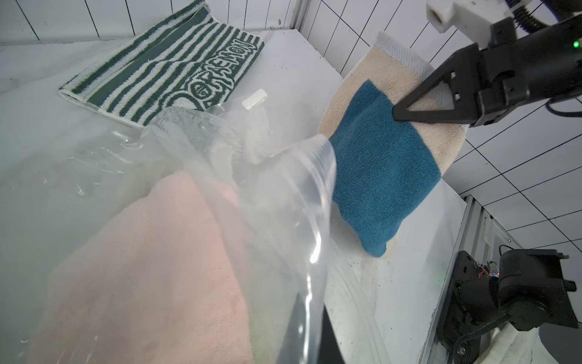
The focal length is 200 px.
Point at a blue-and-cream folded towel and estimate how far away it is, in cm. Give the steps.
Location: (377, 170)
Edge pixels: (328, 105), (435, 185)
Size in pixels = sqrt((435 - 328)^2 + (185 - 105)^2) = 134 px
Real size: about 17.9 cm
Distance from the camera = focal length * real size / size in pixels = 200 * 17.9 / 134 = 26.7 cm
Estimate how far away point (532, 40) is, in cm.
16.3
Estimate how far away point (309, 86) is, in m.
0.509
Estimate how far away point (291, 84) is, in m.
0.483
